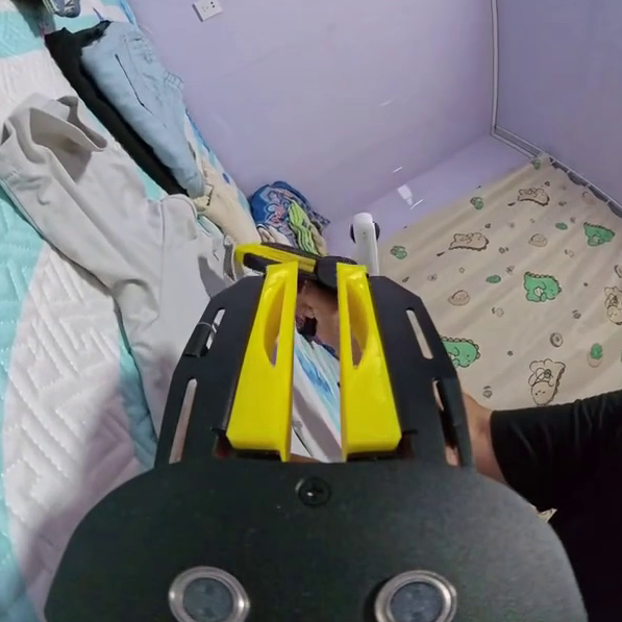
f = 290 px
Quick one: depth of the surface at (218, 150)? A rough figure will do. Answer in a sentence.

In this image, the depth of the surface at (218, 150) is roughly 143cm.

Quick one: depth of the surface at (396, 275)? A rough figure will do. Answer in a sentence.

In this image, the depth of the surface at (396, 275) is roughly 180cm.

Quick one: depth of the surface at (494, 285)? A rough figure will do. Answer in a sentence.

In this image, the depth of the surface at (494, 285) is roughly 154cm.

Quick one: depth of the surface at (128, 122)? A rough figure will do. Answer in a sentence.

In this image, the depth of the surface at (128, 122) is roughly 36cm.

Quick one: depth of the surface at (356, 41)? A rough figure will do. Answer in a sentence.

In this image, the depth of the surface at (356, 41) is roughly 120cm.

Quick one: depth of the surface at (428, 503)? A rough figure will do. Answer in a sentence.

In this image, the depth of the surface at (428, 503) is roughly 5cm.

